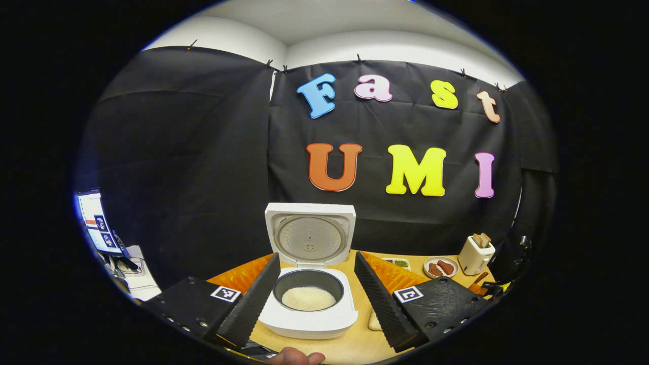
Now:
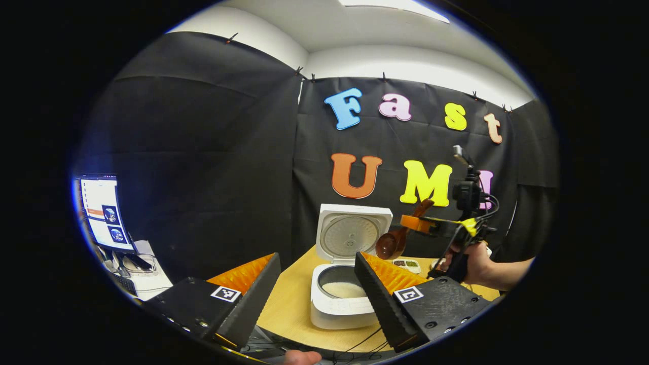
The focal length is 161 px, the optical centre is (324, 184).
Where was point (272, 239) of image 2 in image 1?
[255, 238]
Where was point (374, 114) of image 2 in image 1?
[351, 98]
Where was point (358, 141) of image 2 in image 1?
[334, 128]
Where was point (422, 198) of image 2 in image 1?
[412, 188]
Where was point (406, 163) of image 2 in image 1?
[391, 148]
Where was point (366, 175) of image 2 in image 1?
[346, 165]
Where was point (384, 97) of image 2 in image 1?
[360, 79]
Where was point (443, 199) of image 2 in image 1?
[437, 188]
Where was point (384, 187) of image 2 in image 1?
[367, 177]
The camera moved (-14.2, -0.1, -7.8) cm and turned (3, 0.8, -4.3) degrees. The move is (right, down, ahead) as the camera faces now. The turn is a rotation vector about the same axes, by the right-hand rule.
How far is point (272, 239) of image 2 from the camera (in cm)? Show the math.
Match in image 1: (255, 238)
Lens distortion: too large to triangulate
Estimated depth ≈ 92.8 cm
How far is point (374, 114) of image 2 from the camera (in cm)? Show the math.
Match in image 1: (351, 98)
Lens distortion: too large to triangulate
Estimated depth ≈ 90.6 cm
